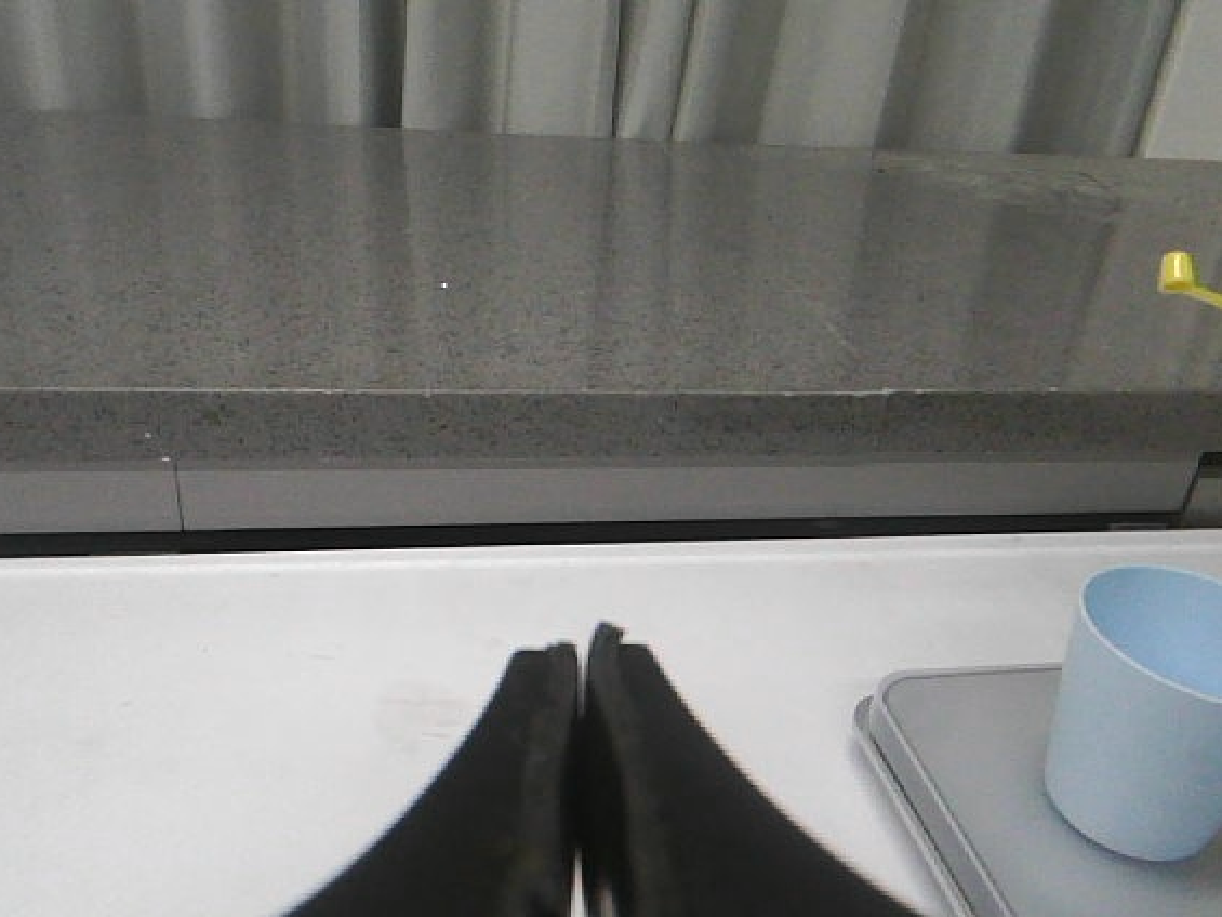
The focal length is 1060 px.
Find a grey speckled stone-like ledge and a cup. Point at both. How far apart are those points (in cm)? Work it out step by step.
Grey speckled stone-like ledge: pixel (117, 290), depth ≈ 62.3 cm
Cup: pixel (1162, 714), depth ≈ 33.7 cm
Gap across the image ≈ 48.8 cm
Depth gap = 62.3 − 33.7 = 28.6 cm
Total distance = √(gap across the image² + depth gap²) = √(48.8² + 28.6²) = 56.6 cm
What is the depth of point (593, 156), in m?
1.026
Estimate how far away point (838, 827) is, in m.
0.429
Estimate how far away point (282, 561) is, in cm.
56.2
